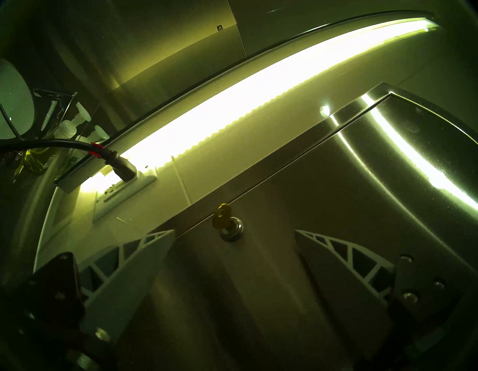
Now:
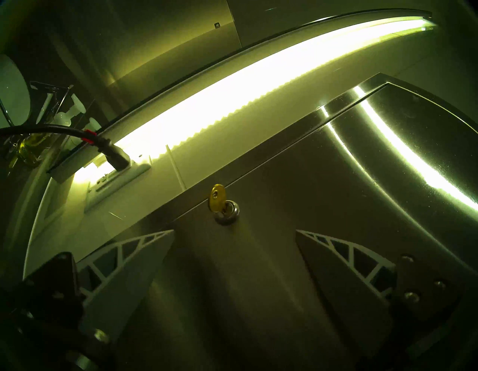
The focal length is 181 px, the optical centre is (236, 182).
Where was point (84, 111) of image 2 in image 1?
[89, 119]
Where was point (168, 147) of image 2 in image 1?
[173, 157]
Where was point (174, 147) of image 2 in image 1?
[179, 157]
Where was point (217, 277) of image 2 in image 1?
[223, 293]
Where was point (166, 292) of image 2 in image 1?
[175, 305]
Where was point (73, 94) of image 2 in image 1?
[78, 102]
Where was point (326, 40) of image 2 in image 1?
[330, 44]
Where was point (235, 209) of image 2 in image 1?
[239, 226]
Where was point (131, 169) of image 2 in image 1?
[137, 180]
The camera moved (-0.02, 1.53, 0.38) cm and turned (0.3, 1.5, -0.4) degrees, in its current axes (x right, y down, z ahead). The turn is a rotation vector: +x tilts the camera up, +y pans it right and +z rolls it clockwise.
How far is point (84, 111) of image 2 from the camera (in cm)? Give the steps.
Match in image 1: (89, 119)
Lens distortion: too large to triangulate
Estimated depth ≈ 37.0 cm
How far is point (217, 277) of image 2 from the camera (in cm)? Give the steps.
Match in image 1: (223, 293)
Lens distortion: too large to triangulate
Estimated depth ≈ 11.9 cm
